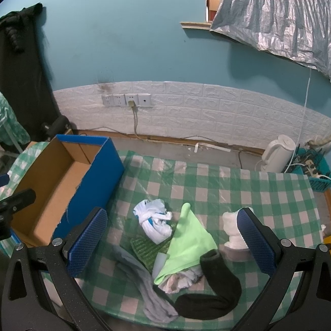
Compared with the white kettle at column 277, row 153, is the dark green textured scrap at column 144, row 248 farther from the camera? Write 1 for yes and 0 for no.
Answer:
0
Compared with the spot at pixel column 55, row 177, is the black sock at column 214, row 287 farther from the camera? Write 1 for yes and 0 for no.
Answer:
0
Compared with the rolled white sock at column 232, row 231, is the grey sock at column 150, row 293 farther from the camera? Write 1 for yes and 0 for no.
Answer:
0
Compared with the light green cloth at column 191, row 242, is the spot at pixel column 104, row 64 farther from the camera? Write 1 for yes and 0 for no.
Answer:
1
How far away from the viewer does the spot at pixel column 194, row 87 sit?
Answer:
73 centimeters from the camera.
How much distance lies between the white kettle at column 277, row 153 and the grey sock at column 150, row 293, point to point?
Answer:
Approximately 83 centimeters.
